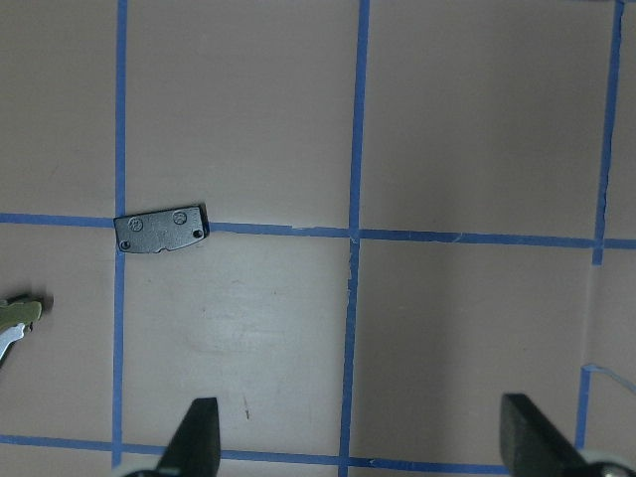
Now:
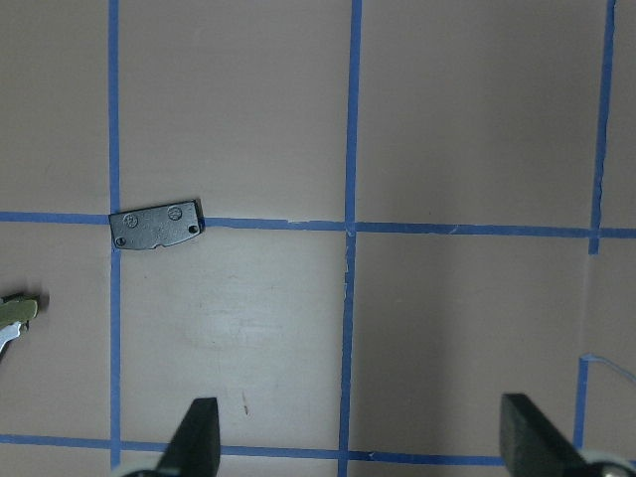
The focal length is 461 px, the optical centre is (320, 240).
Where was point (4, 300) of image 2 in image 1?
[8, 302]
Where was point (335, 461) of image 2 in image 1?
[335, 467]
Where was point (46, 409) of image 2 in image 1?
[48, 411]
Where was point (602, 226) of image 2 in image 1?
[606, 236]
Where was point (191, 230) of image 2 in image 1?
[195, 234]
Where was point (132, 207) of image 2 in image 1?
[137, 211]
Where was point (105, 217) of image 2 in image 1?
[110, 220]
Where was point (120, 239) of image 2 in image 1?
[125, 243]
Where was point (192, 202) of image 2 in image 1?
[197, 206]
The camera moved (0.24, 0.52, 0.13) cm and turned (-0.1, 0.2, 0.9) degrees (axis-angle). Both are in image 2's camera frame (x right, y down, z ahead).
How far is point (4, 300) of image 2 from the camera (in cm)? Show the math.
Same point in image 1: (8, 302)
Lens distortion: small
Without the rotation = (8, 302) rotated by (0.1, -0.2, -0.9) degrees = (7, 306)
Parallax in y = 306 − 300 = 6 px, too small to triangulate
Estimated depth ≈ 45.4 cm
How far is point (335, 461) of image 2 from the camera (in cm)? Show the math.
Same point in image 1: (335, 467)
Lens distortion: small
Without the rotation = (335, 467) rotated by (0.1, -0.2, -0.9) degrees = (337, 466)
Parallax in y = 466 − 461 = 5 px, too small to triangulate
Estimated depth ≈ 48.3 cm
